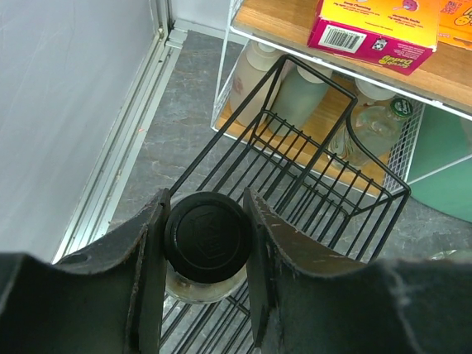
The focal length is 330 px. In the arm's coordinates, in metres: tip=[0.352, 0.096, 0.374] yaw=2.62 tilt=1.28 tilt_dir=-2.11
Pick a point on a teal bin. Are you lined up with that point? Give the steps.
Teal bin: at (440, 178)
Going straight down, the gripper lands at: (199, 266)
Error right in the picture: about 0.335 m
Error up in the picture: about 0.107 m
Picture right, in the arm's axes = (cos(yaw), sin(yaw)) = (cos(2.62), sin(2.62)) = (-0.867, 0.498)
Picture up, in the arm's axes = (-sin(yaw), cos(yaw)) = (-0.498, -0.867)
Move = error right * picture right + error up * picture up = 0.335 * (-0.867, 0.498) + 0.107 * (-0.498, -0.867) = (-0.344, 0.074) m
Target = tip + move = (0.352, 0.096) + (-0.344, 0.074) = (0.008, 0.170) m
Distance to move = sqrt((-0.344)^2 + 0.074^2) = 0.352 m
Lined up (within 0.02 m)? 0.352 >= 0.02, so no
